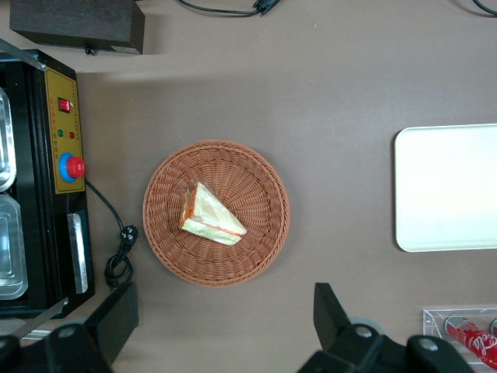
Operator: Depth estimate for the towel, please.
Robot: I can't tell, because I don't see any towel.
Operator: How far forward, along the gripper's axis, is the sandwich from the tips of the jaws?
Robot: 37.9 cm
